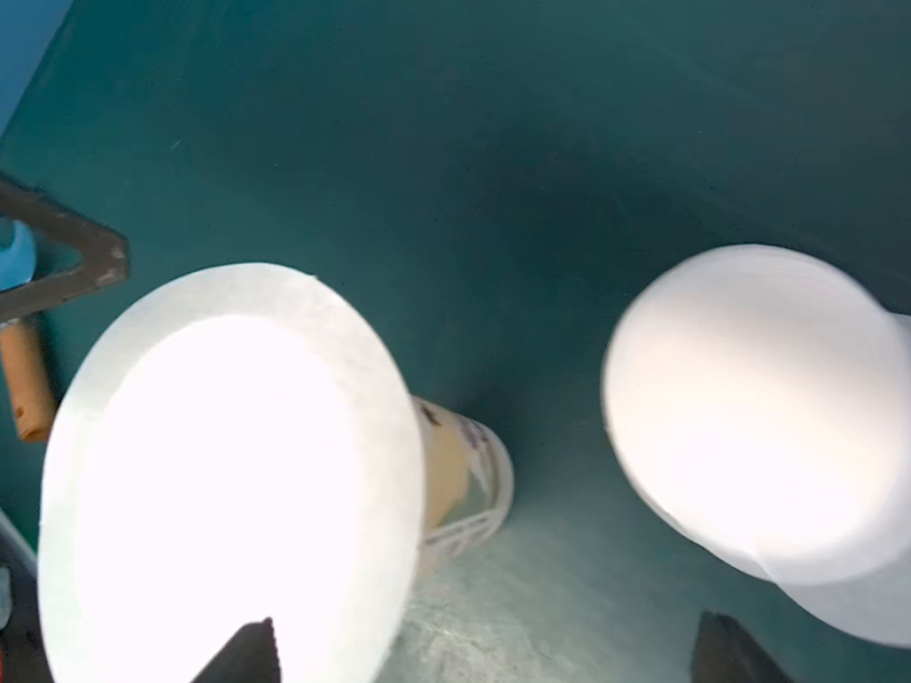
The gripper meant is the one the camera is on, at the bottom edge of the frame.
Aligning the TCP with the cork handle requires a shift to the left.
In the gripper's forward direction, the gap from the tips to the cork handle measures 29 cm.
